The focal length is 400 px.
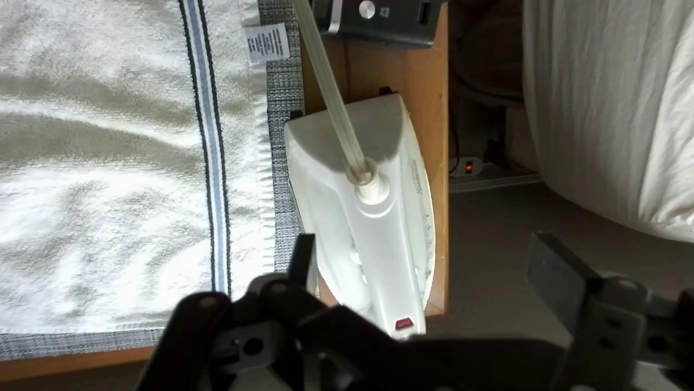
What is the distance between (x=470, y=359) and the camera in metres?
0.089

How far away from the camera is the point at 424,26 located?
26.3 centimetres

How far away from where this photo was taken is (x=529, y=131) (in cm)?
70.7

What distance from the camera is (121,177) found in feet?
1.061

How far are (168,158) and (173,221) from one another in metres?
0.056

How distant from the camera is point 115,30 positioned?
0.289 meters

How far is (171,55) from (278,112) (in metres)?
0.089

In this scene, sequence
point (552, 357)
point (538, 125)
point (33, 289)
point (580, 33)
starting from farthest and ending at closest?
point (538, 125)
point (580, 33)
point (33, 289)
point (552, 357)

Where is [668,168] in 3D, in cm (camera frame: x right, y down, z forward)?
(33.7, -3.2, 42.0)

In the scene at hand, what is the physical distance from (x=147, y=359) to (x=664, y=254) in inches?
32.91

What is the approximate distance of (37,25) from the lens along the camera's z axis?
0.282 m

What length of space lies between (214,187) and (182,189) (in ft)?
0.084

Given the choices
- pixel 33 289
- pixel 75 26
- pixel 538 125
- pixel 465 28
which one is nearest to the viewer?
pixel 75 26

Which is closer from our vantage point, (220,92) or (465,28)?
(220,92)

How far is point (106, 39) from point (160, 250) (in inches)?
6.83

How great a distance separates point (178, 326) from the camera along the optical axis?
0.097m

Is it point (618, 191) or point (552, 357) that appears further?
point (618, 191)

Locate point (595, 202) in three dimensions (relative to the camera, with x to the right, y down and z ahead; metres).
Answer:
(0.335, 0.005, 0.542)

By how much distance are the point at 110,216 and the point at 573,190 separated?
0.584 m

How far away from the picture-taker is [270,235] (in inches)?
14.26

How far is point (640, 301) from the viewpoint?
0.108 m

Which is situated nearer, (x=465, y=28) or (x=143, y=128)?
(x=143, y=128)

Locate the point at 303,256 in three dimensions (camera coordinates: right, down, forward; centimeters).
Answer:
(-1.6, 1.9, 13.5)
